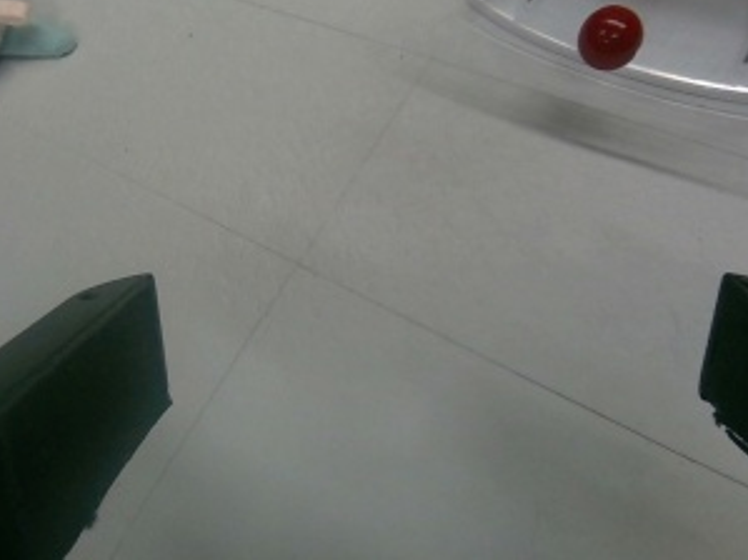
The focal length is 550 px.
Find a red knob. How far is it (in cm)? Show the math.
Pixel: (614, 28)
Edges: (579, 37), (641, 37)
Span in the image = 641 - 579 = 62 px
Real span: about 1.6 cm
Depth = focal length * real span / span in the image = 550 * 1.6 / 62 = 14.2 cm
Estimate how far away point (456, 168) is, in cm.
18.0
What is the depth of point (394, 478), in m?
0.145
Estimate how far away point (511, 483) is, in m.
0.140
